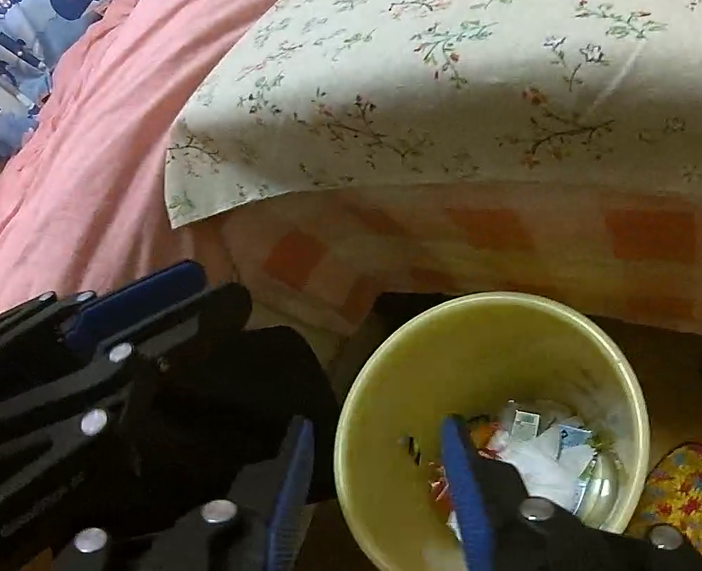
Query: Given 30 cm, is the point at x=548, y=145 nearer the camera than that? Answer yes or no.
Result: Yes.
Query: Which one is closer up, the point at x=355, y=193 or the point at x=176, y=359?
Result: The point at x=176, y=359.
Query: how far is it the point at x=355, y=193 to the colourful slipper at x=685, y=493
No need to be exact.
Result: 43 cm.
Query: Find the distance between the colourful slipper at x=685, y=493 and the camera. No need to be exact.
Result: 30 cm.
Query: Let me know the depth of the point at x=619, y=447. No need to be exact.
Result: 30 cm.
